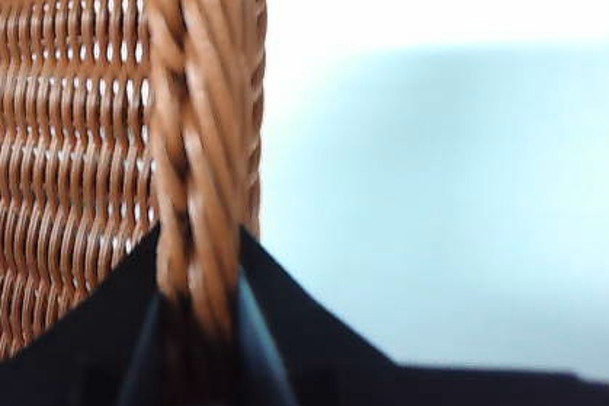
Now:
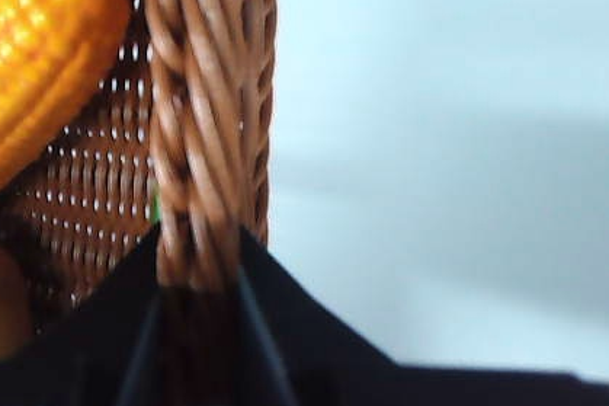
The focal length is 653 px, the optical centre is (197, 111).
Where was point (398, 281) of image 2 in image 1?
hidden
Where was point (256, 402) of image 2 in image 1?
on the gripper
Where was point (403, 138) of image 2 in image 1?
[277, 206]
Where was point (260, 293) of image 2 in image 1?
on the gripper
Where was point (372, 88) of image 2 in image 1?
[263, 177]
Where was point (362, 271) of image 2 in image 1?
hidden
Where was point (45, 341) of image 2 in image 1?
on the gripper
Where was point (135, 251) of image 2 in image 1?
on the gripper
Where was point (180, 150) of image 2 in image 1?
moved
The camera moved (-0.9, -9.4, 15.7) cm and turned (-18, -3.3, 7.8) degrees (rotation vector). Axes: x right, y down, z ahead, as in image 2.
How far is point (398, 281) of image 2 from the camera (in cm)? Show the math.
In image 1: hidden, so can't triangulate
Depth ≈ 26.0 cm
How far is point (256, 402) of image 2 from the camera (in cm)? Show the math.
In image 1: it moves with the camera, so can't triangulate
Depth ≈ 9.6 cm
